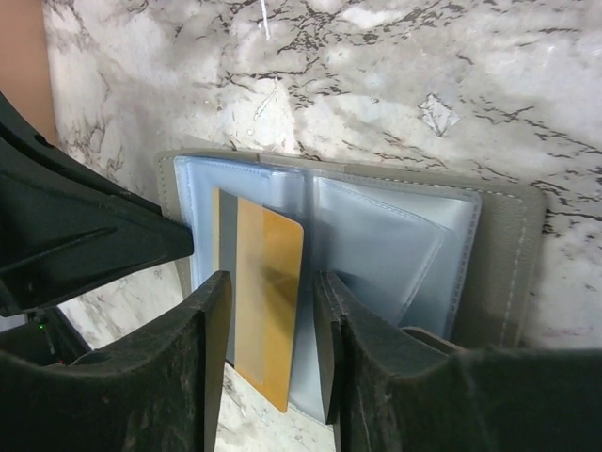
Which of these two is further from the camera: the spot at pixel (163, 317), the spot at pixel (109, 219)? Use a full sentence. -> Given the spot at pixel (163, 317) and the spot at pixel (109, 219), the farther one from the lens is the spot at pixel (109, 219).
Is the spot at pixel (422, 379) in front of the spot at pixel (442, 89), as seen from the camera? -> yes
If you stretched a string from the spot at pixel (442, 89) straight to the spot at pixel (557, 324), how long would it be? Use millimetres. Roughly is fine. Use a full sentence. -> distance from the spot at pixel (442, 89) to the spot at pixel (557, 324) is roughly 68 mm
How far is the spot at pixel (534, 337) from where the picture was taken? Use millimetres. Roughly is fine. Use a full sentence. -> The z-distance from the camera to the spot at pixel (534, 337) is 109 mm.
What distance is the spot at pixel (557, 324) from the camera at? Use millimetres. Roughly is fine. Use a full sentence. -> Looking through the camera, the spot at pixel (557, 324) is about 105 mm away.
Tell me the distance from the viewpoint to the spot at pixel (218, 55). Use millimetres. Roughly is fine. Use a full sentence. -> The estimated depth of the spot at pixel (218, 55) from the camera is 169 mm.
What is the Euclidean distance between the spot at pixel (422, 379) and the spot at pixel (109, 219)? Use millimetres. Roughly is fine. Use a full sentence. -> From the spot at pixel (422, 379) to the spot at pixel (109, 219) it is 168 mm.
